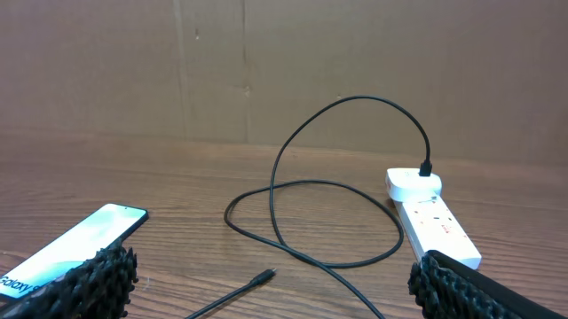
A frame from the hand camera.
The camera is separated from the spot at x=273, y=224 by 15.3 inches.
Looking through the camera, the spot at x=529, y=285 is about 11.9 inches away.
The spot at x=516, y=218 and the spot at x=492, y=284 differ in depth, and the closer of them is the spot at x=492, y=284.
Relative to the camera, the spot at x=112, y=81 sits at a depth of 25.2 inches.
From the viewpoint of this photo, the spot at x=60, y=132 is 27.8 inches away.
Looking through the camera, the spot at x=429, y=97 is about 21.7 inches away.
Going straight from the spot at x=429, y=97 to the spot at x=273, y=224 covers 15.5 inches.
